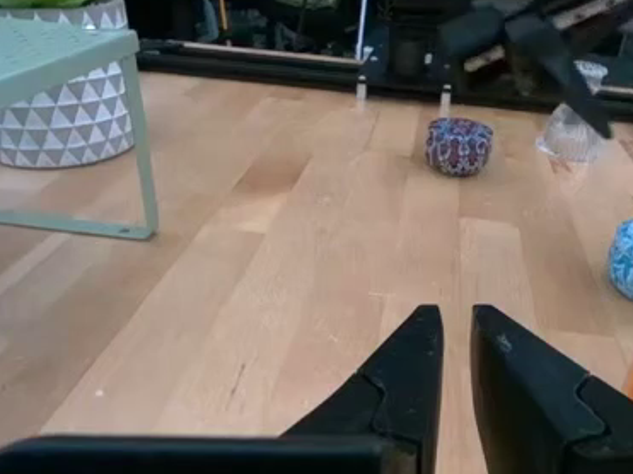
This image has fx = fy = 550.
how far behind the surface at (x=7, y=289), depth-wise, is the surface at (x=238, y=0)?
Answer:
The surface at (x=238, y=0) is more remote from the camera than the surface at (x=7, y=289) by 251.4 centimetres.
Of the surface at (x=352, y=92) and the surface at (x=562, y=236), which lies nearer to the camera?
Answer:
Out of the surface at (x=352, y=92) and the surface at (x=562, y=236), closest to the camera is the surface at (x=562, y=236).
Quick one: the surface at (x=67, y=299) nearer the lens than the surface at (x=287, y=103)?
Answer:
Yes
